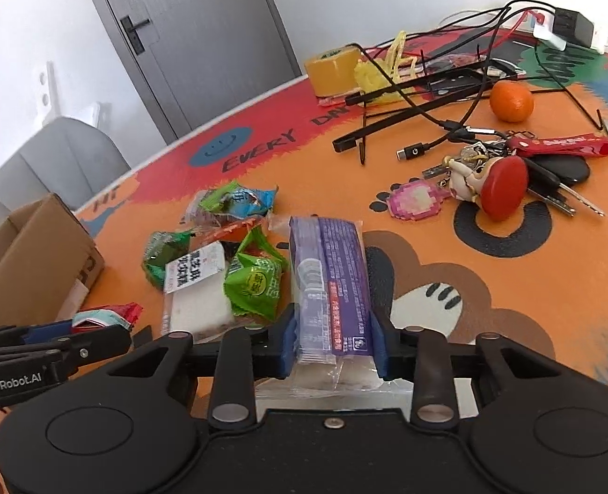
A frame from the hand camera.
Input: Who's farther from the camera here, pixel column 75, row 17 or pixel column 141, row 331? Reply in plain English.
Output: Of pixel column 75, row 17 and pixel column 141, row 331, the one sitting further away is pixel column 75, row 17.
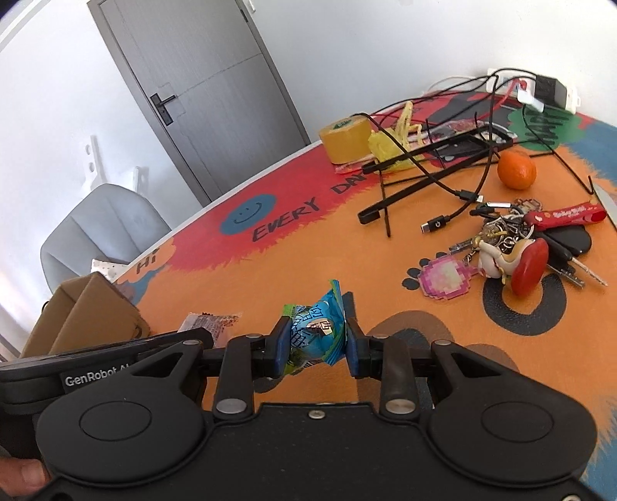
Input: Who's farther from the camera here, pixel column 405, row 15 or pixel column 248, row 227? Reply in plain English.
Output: Of pixel column 405, row 15 and pixel column 248, row 227, the one sitting further away is pixel column 405, row 15.
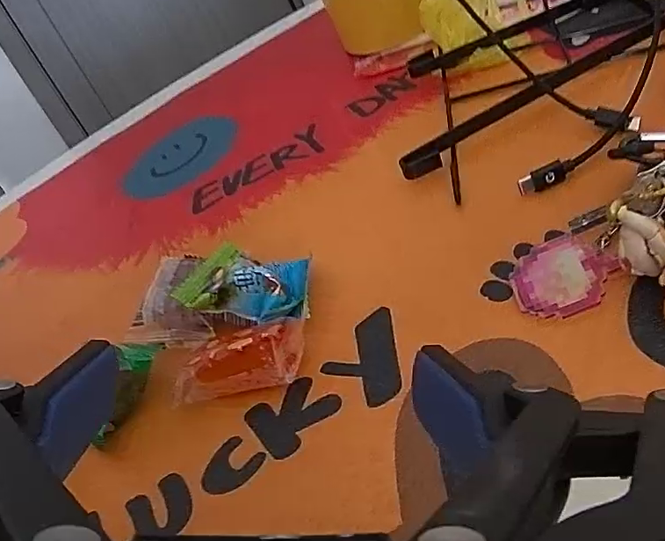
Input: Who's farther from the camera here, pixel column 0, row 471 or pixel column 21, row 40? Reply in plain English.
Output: Of pixel column 0, row 471 and pixel column 21, row 40, the one sitting further away is pixel column 21, row 40.
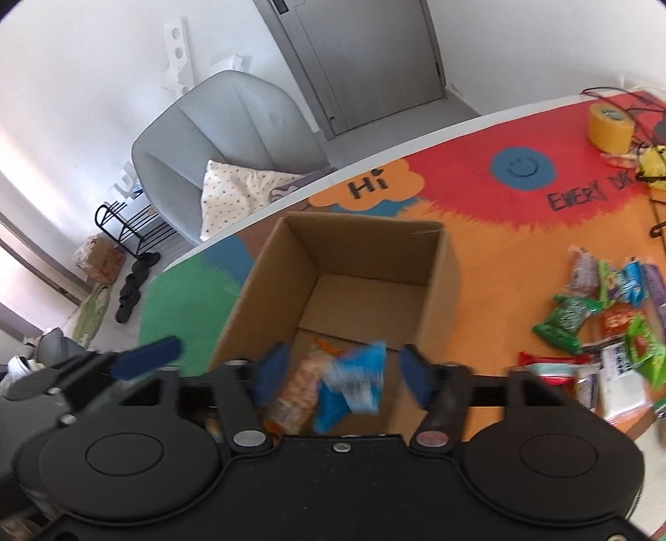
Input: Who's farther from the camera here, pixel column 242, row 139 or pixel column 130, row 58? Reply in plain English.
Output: Of pixel column 242, row 139 and pixel column 130, row 58, the one sitting further away is pixel column 130, row 58.
